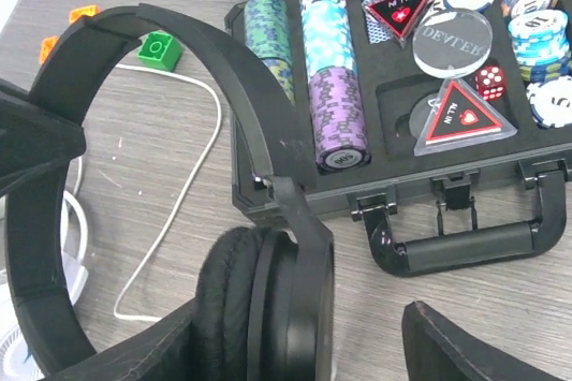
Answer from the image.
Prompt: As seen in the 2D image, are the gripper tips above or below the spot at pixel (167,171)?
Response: In the 2D image, the gripper tips are below the spot at pixel (167,171).

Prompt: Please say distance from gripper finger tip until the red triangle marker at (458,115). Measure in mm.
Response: The gap is 244 mm.

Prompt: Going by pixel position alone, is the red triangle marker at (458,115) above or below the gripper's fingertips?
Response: The red triangle marker at (458,115) appears above the gripper's fingertips in the picture.

